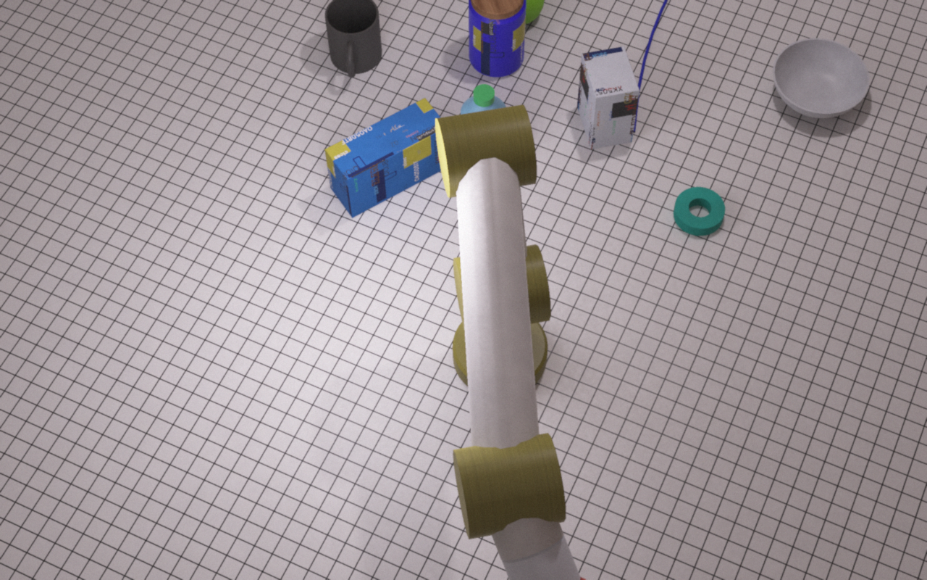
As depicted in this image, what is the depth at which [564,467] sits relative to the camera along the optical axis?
1.93m

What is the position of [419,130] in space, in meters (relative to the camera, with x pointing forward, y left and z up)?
(2.086, 0.061, 0.222)

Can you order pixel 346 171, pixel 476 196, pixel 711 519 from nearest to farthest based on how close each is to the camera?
1. pixel 476 196
2. pixel 711 519
3. pixel 346 171

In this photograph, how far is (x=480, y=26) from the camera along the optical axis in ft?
7.09

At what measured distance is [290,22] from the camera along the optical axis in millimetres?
2315

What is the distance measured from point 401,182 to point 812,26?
69.6 centimetres

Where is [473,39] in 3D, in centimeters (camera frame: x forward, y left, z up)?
(220.3, -1.4, 36.9)

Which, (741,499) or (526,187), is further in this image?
(526,187)

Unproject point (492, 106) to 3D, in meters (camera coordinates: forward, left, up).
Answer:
(2.072, -0.041, 0.254)

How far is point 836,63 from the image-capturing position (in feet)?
7.34

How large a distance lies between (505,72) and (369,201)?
30.5 cm

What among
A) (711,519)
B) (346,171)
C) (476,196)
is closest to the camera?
(476,196)

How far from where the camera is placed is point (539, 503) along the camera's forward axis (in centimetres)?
157.0

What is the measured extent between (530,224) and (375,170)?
23.5 cm

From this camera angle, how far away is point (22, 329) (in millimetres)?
2042

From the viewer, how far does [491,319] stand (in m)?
1.65

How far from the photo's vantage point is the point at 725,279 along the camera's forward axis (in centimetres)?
207.1

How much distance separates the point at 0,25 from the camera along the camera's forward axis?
2317 millimetres

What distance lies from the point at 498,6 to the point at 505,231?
55.2 centimetres

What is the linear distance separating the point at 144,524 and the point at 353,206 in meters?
0.53

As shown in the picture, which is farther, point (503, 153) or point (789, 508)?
point (789, 508)

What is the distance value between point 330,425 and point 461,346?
7.94 inches
